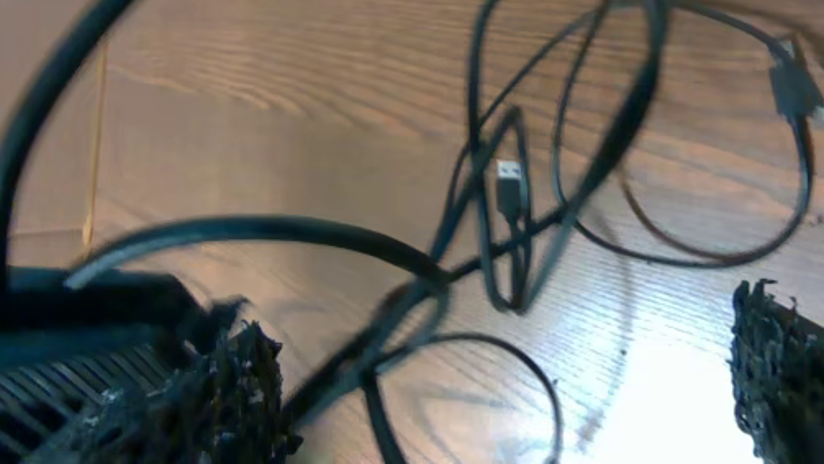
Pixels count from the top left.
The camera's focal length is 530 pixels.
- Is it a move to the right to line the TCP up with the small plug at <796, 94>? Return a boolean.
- True
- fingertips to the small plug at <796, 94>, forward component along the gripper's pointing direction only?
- 20.9 cm.
